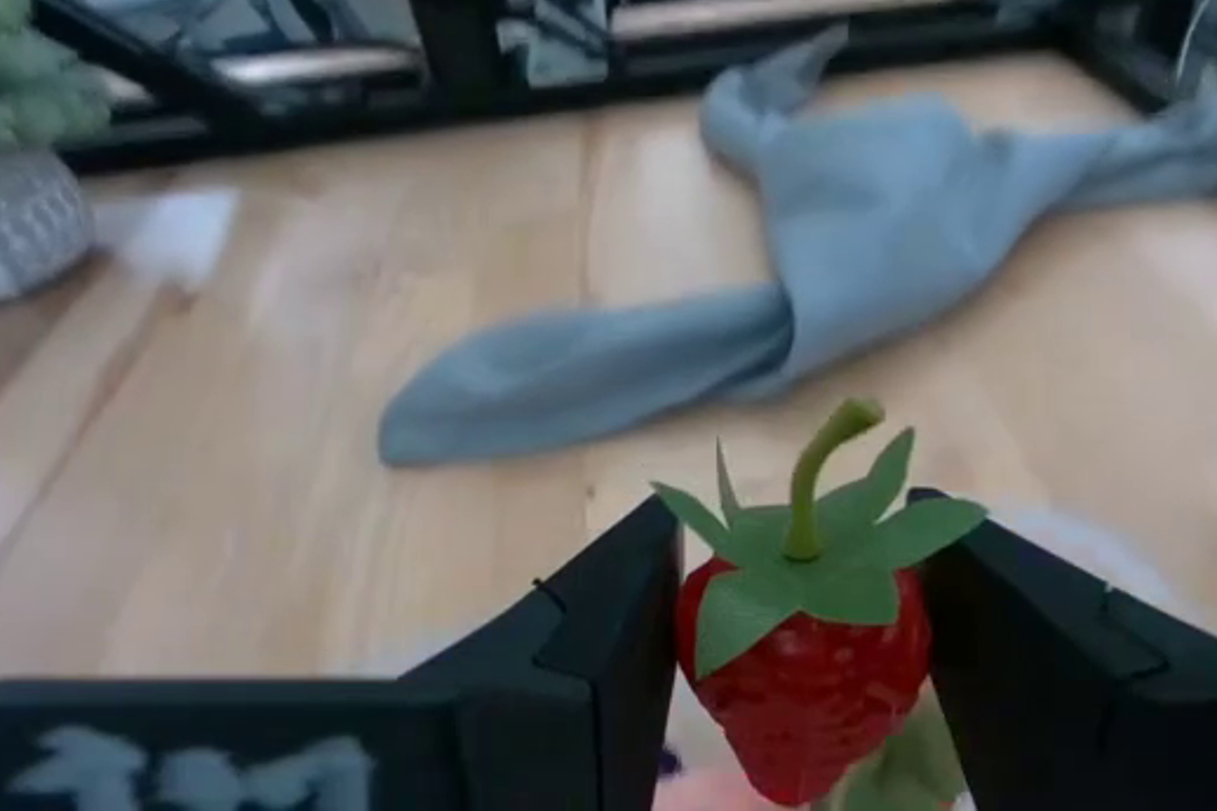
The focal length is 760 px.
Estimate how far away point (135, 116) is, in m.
0.454
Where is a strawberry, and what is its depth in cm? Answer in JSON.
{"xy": [802, 626], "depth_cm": 8.2}
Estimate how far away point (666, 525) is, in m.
0.092
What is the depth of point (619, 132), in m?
0.440
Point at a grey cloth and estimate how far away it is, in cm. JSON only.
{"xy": [908, 196], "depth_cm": 28.4}
